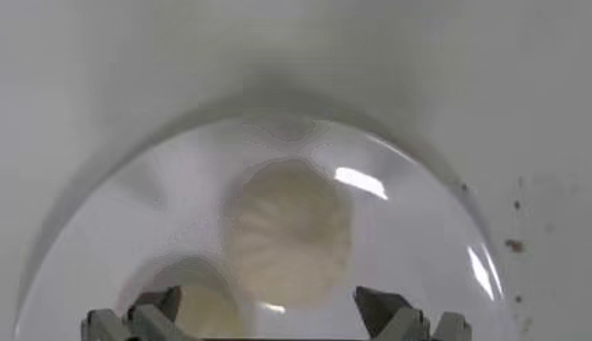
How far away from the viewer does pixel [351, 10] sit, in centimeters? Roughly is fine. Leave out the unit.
33

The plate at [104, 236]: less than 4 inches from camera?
No.

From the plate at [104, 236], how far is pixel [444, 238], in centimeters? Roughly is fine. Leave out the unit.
22

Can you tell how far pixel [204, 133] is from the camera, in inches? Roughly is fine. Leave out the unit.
11

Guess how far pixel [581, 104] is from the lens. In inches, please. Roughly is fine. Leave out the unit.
15

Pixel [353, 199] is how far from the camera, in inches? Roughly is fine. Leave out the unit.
12

